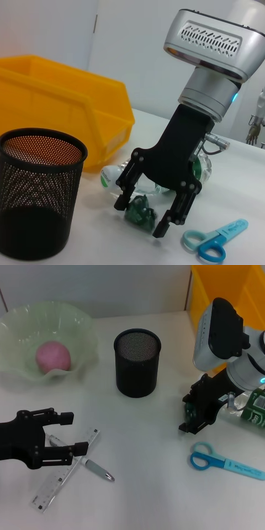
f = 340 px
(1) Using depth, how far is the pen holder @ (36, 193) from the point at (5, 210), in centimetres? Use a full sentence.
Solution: A straight line from the pen holder @ (36, 193) to the point at (5, 210) would be 3.5cm long.
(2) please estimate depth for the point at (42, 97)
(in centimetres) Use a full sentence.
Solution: From where the picture was taken, the point at (42, 97) is about 47.0cm away.
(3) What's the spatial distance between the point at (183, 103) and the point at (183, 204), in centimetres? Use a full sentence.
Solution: In the real scene, the point at (183, 103) and the point at (183, 204) are separated by 10.9cm, point to point.
